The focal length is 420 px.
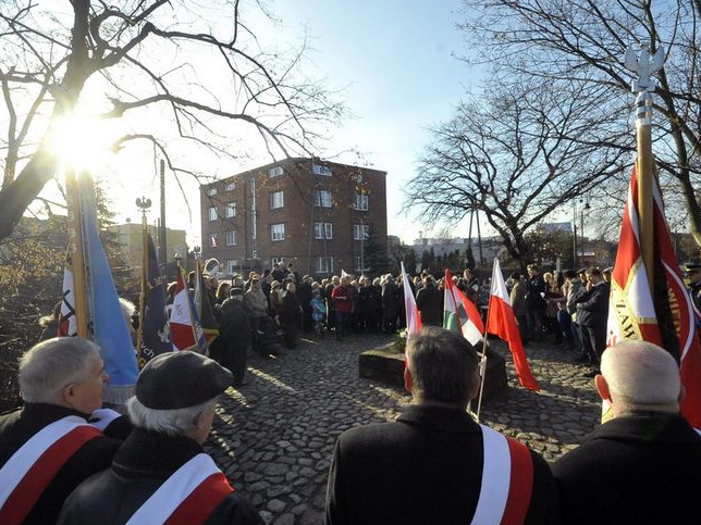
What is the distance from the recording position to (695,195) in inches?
435

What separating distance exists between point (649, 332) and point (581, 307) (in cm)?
533

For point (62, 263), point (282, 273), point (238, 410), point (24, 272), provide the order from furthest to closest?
point (282, 273) → point (62, 263) → point (24, 272) → point (238, 410)

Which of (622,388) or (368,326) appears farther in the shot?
(368,326)

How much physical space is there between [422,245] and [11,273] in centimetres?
5815

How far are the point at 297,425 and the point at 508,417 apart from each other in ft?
9.23

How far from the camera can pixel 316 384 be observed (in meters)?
7.42

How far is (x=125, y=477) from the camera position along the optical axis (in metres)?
1.41

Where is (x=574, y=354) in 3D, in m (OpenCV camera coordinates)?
(4.87, 2.02, 9.12)

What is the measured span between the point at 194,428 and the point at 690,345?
9.48 feet

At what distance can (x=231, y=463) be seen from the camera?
4.56 m

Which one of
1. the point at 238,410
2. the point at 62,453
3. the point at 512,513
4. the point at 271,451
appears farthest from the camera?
the point at 238,410

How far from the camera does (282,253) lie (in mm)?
36058

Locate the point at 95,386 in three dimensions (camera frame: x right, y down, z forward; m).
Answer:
(-1.24, 0.60, 2.04)

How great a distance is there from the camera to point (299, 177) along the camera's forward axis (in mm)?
9331

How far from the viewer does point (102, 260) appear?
3.62 m

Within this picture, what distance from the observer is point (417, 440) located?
1.54m

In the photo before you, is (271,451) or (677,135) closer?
(271,451)

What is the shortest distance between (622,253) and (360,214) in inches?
1316

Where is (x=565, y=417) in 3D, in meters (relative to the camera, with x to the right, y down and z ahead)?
(2.82, 2.04, 5.50)

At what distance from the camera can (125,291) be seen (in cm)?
1191

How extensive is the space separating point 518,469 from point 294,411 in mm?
4942

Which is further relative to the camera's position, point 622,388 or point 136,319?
point 136,319
